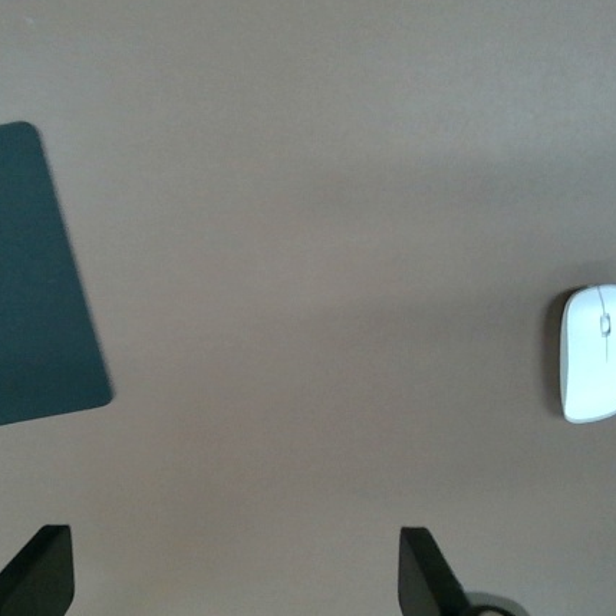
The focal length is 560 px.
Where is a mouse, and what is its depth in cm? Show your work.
Position in the image: (599, 336)
Edges: (600, 286), (600, 420)
Apparent span = 420 - 286 = 134 px
Real span ≈ 10.8 cm
Distance = focal length * real span / apparent span = 560 * 10.8 / 134 = 45.1 cm
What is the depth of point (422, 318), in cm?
42.7
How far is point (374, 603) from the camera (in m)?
0.511
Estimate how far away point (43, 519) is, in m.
0.459
